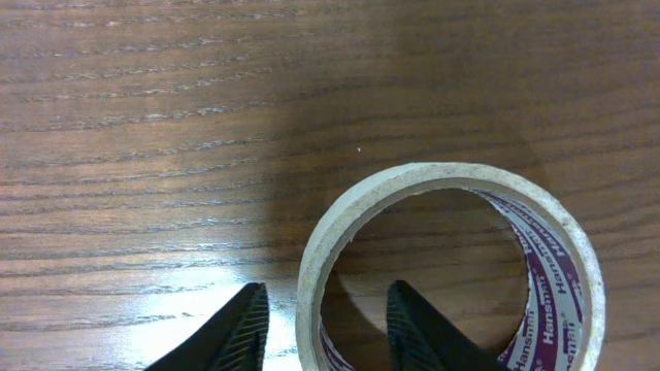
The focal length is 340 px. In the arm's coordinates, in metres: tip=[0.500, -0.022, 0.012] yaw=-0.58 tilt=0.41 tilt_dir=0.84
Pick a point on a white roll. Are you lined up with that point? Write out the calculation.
White roll: pixel (558, 339)
Where the gripper would land: (326, 306)
Error right in the image ~ 0.074 m
Error up in the image ~ -0.014 m
Image right, in the arm's axes = (cos(yaw), sin(yaw)) = (cos(-0.58), sin(-0.58)) = (0.836, -0.548)
Image up, in the arm's axes = (-sin(yaw), cos(yaw)) = (0.548, 0.836)
Move = error right * image right + error up * image up = 0.074 * (0.836, -0.548) + (-0.014) * (0.548, 0.836) = (0.054, -0.052) m
New position = tip + move = (0.500, -0.022) + (0.054, -0.052) = (0.554, -0.074) m
Distance to move = sqrt(0.054**2 + (-0.052)**2) = 0.075 m
Lined up (within 0.02 m)? 0.075 >= 0.02, so no
